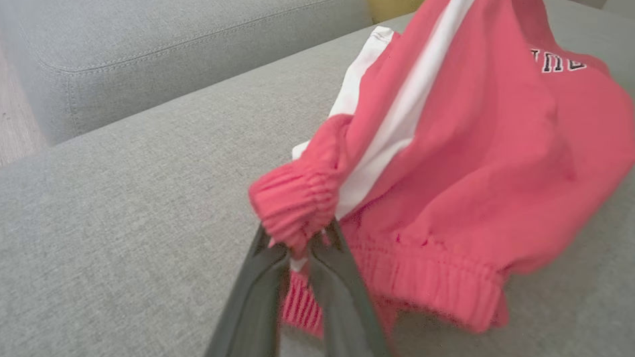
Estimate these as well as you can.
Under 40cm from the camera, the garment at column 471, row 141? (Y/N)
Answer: Y.
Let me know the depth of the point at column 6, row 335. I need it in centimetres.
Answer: 12.2cm.
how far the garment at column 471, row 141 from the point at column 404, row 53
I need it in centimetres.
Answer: 5.0cm.
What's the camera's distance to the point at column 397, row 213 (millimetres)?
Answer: 127mm.
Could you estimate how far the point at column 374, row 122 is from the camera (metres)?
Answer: 0.122m.
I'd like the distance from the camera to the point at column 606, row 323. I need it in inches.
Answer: 5.5in.
